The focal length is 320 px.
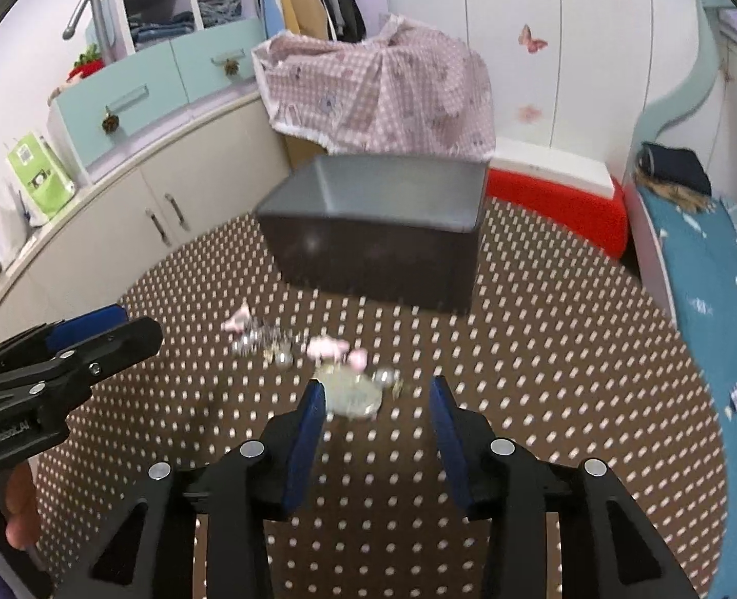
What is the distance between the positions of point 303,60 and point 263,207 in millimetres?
837

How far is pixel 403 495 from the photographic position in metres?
0.130

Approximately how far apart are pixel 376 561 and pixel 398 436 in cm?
6.7

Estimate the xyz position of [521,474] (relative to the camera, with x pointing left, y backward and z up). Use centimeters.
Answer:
(-3.7, -6.1, -4.1)

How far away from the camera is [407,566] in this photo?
105 mm

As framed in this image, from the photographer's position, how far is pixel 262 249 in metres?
0.285

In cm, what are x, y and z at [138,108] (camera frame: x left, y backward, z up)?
(63.7, -58.6, 54.1)

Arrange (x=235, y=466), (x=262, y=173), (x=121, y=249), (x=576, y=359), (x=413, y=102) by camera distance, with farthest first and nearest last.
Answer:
(x=262, y=173) → (x=413, y=102) → (x=121, y=249) → (x=576, y=359) → (x=235, y=466)

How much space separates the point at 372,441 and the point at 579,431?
0.114m

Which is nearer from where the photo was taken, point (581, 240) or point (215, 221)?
point (581, 240)

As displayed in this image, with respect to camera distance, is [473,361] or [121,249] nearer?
[473,361]

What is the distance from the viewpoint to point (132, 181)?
0.597 metres

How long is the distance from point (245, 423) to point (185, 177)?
82.3 centimetres

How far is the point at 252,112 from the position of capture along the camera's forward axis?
0.833 meters

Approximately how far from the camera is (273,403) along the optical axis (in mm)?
175

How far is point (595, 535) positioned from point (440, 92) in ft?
3.470

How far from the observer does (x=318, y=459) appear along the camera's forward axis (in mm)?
150

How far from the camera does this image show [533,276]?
0.214 m

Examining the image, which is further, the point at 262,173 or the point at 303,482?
the point at 262,173

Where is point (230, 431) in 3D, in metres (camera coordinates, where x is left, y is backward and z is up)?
(0.083, -0.165, -0.078)

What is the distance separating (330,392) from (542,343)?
131mm

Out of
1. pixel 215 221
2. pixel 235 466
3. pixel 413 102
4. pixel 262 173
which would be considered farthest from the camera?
pixel 262 173

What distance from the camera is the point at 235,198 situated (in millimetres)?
916
